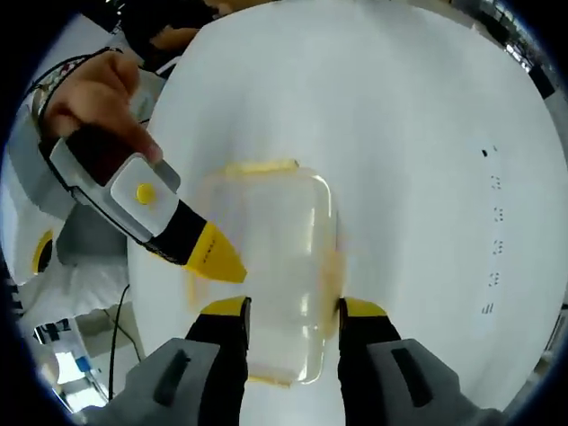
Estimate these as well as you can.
depth gap the spot at <387, 262> vs the spot at <146, 197>: 9.6 cm
the spot at <183, 324> distance from lens: 22.7 cm
direct distance the spot at <241, 214>–the spot at <435, 199>: 21.7 cm
the spot at <429, 163> range from camera: 16.3 cm
the spot at <241, 214> depth: 20.7 cm
distance between the spot at <429, 163> and the spot at <183, 324>: 39.8 cm
